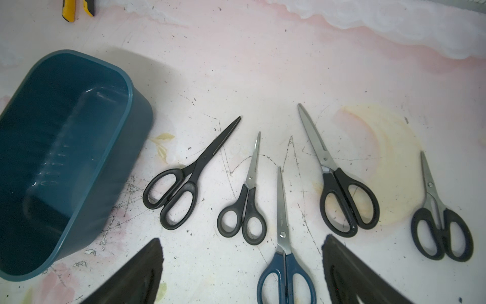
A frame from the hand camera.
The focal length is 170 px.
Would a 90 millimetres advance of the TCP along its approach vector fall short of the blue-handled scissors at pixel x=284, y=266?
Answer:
no
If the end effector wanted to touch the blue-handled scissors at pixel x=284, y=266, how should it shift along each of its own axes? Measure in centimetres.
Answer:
Go 5.2 centimetres to the right, 12.3 centimetres down and 6.3 centimetres forward.
